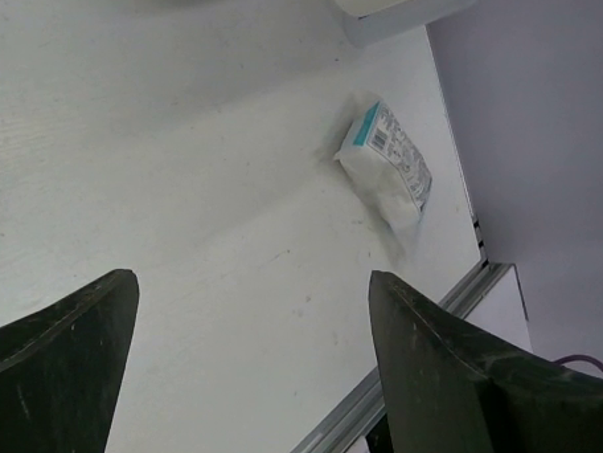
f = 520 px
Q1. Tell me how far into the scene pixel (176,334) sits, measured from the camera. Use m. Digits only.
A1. 0.362

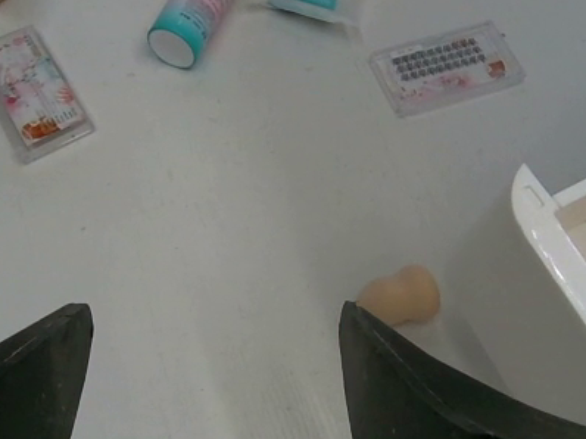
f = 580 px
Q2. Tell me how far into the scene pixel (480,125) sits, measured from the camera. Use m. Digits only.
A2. 0.497

